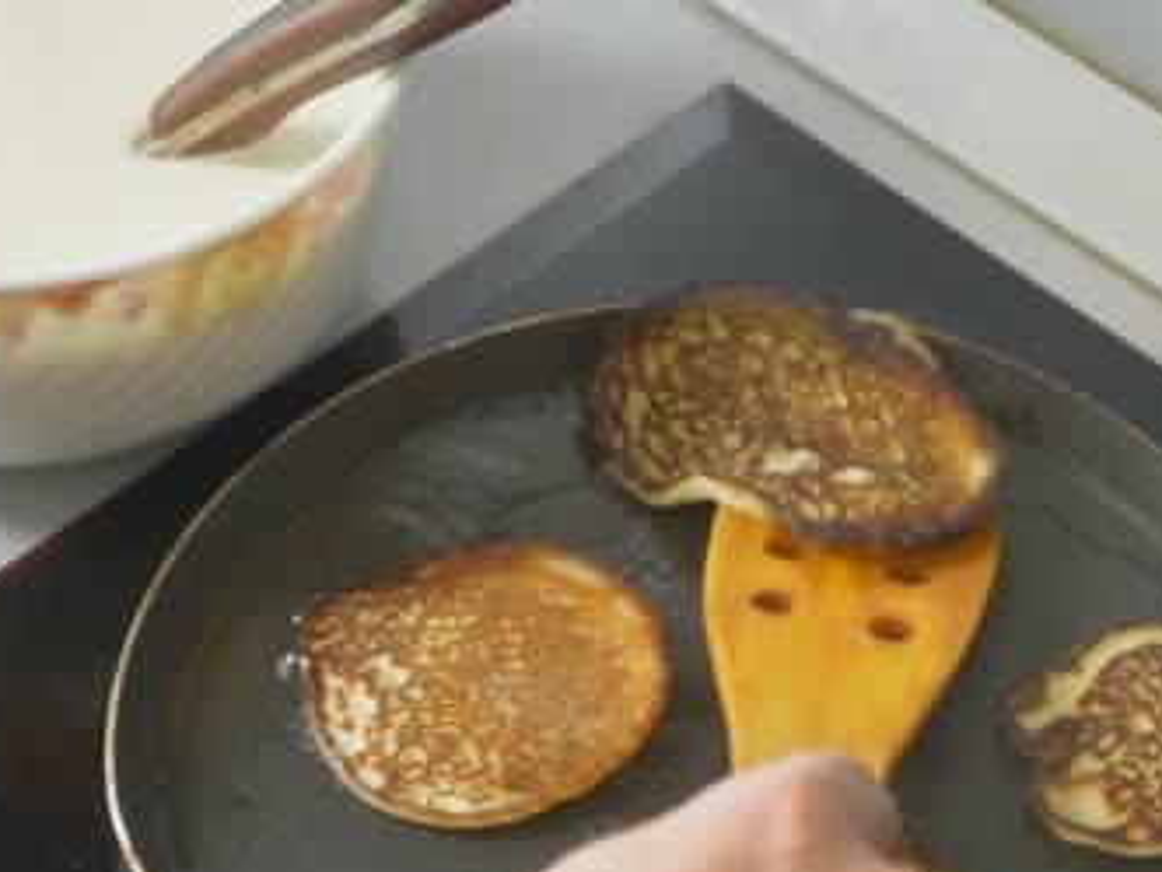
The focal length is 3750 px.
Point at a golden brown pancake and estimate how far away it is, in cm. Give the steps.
Position in the image: (792, 418)
Opposite edges: (596, 365), (999, 474)
Apparent size = sqrt((999 - 596)**2 + (474 - 365)**2) = 417 px
Actual size ~ 9.0 cm
Depth = focal length * actual size / apparent size = 3750 * 9.0 / 417 = 80.9 cm
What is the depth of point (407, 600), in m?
0.79
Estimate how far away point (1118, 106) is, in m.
0.89
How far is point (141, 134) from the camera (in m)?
0.80
